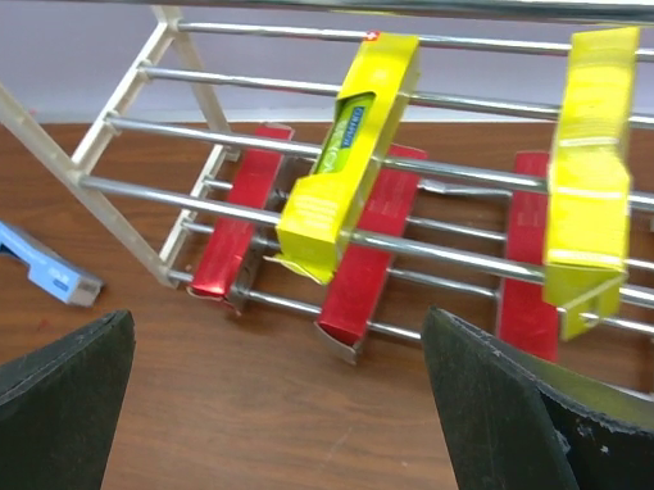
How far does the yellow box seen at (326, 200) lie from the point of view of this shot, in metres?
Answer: 0.275 metres.
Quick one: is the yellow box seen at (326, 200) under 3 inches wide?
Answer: Yes.
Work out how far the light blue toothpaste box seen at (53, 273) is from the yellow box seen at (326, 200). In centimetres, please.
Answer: 37.8 centimetres.
